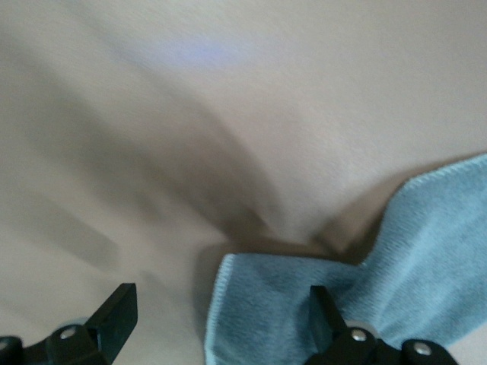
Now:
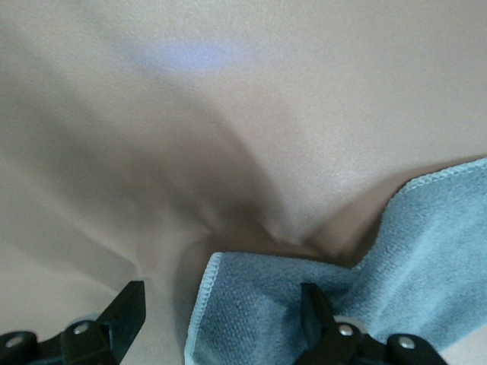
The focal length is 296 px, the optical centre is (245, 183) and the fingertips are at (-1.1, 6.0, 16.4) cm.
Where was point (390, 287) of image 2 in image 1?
[392, 282]
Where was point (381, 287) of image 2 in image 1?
[382, 282]
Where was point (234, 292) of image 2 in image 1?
[246, 290]
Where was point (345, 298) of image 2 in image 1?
[349, 293]
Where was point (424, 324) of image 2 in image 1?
[434, 317]
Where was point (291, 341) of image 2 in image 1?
[302, 334]
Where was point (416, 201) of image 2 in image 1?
[414, 200]
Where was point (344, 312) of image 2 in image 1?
[348, 306]
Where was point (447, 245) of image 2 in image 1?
[451, 240]
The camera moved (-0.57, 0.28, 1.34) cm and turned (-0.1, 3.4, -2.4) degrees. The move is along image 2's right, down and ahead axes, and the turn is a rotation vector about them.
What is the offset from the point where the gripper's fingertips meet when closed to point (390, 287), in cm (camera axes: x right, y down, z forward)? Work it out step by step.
Match in image 1: (392, 282)
Lens distortion: small
With the camera's turn undone = (392, 282) rotated by (0.1, -3.4, 2.4) degrees = (367, 284)
Shift in x = 367 − 390 = -23 px
Pixels from centre = 367 − 245 = 122 px
Depth = (focal length × move right − pixels from centre × move ahead) / shift = (296 × (-0.57) − 122 × 1.34) / (-23) = (-168.72 − 163.48) / (-23) = -332.2 / (-23) = 14.4 cm
Right of the camera ≈ 7.2 cm
Down from the camera ≈ 5.1 cm
Offset = (right, down, depth) − fingertips = (7.2, 5.1, 14.4) − (-1.1, 6.0, 16.4) = (8.3, -0.9, -2.0) cm
Is that point where the fingertips would close? no
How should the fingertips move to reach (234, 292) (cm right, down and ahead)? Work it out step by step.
Match in image 1: (246, 290)
Lens distortion: small
With the camera's turn undone = (246, 290) rotated by (0.1, -3.4, 2.4) degrees = (224, 289)
Shift in x = 224 − 234 = -10 px
Pixels from centre = 224 − 245 = -21 px
Depth = (focal length × move right − pixels from centre × move ahead) / shift = (296 × (-0.57) − (-21) × 1.34) / (-10) = (-168.72 − (-28.14)) / (-10) = -140.58 / (-10) = 14.1 cm
Right of the camera = (x − centre x) × depth / focal length = (234 − 245) × 14.1 / 296 = -0.5 cm
Down from the camera = (y − centre y) × depth / focal length = (292 − 183) × 14.1 / 296 = 5.2 cm
Offset = (right, down, depth) − fingertips = (-0.5, 5.2, 14.1) − (-1.1, 6.0, 16.4) = (0.6, -0.8, -2.3) cm
Is that point where the fingertips would close? yes
